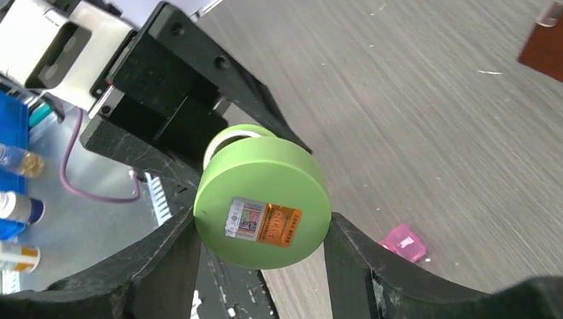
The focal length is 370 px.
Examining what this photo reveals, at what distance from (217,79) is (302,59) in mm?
378

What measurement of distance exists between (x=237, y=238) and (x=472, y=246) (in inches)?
13.91

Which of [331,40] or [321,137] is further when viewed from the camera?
[331,40]

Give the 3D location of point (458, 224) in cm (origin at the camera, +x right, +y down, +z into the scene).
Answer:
(19.7, 7.3, 41.4)

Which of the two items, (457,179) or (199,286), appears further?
(199,286)

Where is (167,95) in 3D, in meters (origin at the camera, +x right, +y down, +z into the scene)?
(-0.076, -0.043, 0.247)

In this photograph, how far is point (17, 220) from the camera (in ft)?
2.227

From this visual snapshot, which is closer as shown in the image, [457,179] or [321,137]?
[457,179]

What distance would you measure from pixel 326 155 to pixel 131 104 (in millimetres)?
315

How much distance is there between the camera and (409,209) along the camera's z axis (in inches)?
17.35

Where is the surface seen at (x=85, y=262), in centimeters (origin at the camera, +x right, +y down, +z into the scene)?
(-34.0, 17.9, 62.0)

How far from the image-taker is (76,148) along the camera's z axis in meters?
0.742

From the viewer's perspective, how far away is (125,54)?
220 mm

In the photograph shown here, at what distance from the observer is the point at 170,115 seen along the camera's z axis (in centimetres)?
25.6

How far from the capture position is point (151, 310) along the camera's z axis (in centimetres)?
8.2

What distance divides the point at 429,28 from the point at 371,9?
96 mm

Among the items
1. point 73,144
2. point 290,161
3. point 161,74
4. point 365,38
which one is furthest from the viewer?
point 73,144

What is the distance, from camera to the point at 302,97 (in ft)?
1.836

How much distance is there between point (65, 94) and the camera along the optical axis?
218 mm

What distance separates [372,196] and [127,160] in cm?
31.9

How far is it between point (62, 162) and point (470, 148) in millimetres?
743

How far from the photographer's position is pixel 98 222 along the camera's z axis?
25.25 inches

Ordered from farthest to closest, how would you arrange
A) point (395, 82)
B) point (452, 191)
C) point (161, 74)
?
point (395, 82) → point (452, 191) → point (161, 74)
